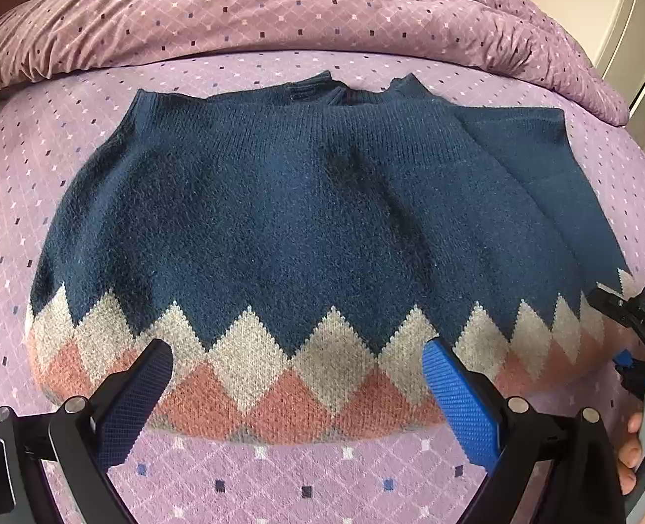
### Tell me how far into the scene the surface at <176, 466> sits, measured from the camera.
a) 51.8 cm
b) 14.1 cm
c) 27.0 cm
b)

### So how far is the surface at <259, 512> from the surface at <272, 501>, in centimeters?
1.1 cm

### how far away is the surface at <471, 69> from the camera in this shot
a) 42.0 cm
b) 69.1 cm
a)

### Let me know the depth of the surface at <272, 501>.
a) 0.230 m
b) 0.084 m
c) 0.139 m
c)

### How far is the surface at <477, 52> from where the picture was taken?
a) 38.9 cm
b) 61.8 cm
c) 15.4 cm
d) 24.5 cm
a)

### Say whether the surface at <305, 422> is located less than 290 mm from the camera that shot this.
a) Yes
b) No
a)

